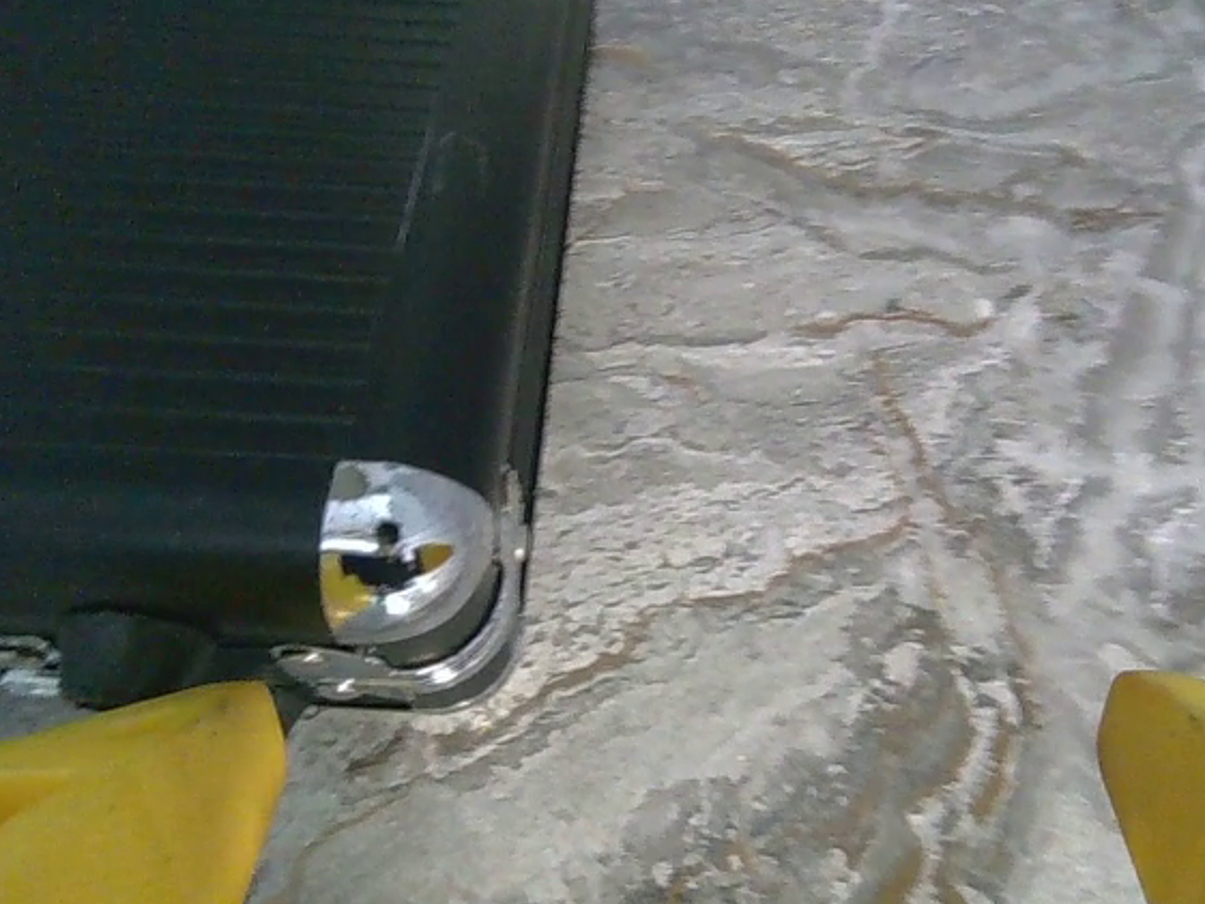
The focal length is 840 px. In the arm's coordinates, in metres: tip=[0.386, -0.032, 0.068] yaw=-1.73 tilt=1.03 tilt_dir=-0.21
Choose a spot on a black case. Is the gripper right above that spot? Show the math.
Black case: pixel (252, 209)
Spot straight below the gripper: (671, 794)
Gap right in the picture ≈ -0.056 m
Gap up in the picture ≈ 0.058 m
Picture right, in the arm's axes = (cos(yaw), sin(yaw)) = (cos(-1.73), sin(-1.73)) = (-0.159, -0.987)
Picture up, in the arm's axes = (-sin(yaw), cos(yaw)) = (0.987, -0.159)
Move = gap right * picture right + gap up * picture up = -0.056 * (-0.159, -0.987) + 0.058 * (0.987, -0.159) = (0.066, 0.046) m
Goal = tip + move = (0.386, -0.032) + (0.066, 0.046) = (0.452, 0.014) m
Distance to move = sqrt(0.066^2 + 0.046^2) = 0.080 m
Lined up (within 0.02 m)? 0.080 >= 0.02, so no
